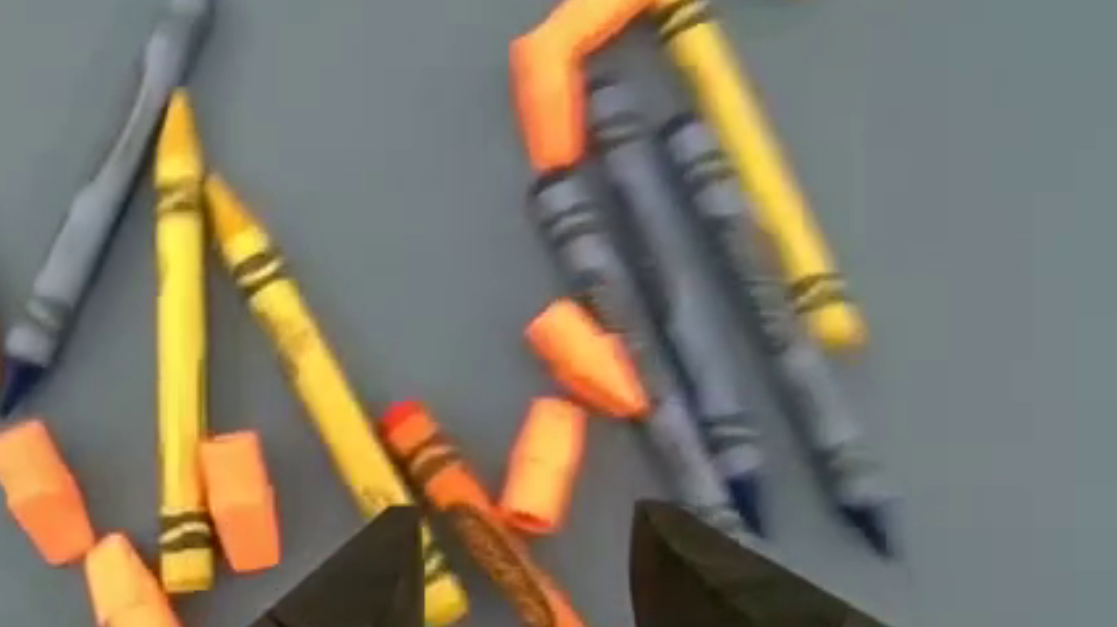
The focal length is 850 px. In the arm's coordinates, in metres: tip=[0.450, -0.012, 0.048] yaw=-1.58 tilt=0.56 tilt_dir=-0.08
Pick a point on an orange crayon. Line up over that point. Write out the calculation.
Orange crayon: pixel (486, 549)
Where the gripper would land: (491, 559)
Gap right in the picture ≈ -0.001 m
Gap up in the picture ≈ 0.001 m
Picture right, in the arm's axes = (cos(yaw), sin(yaw)) = (cos(-1.58), sin(-1.58)) = (-0.009, -1.000)
Picture up, in the arm's axes = (-sin(yaw), cos(yaw)) = (1.000, -0.009)
Move = gap right × picture right + gap up × picture up = -0.001 × (-0.009, -1.000) + 0.001 × (1.000, -0.009) = (0.001, 0.001) m
New position = tip + move = (0.450, -0.012) + (0.001, 0.001) = (0.451, -0.011) m
Length of the move = √(0.001² + 0.001²) = 0.001 m
Already lined up (within 0.02 m)? 0.001 < 0.02, so yes
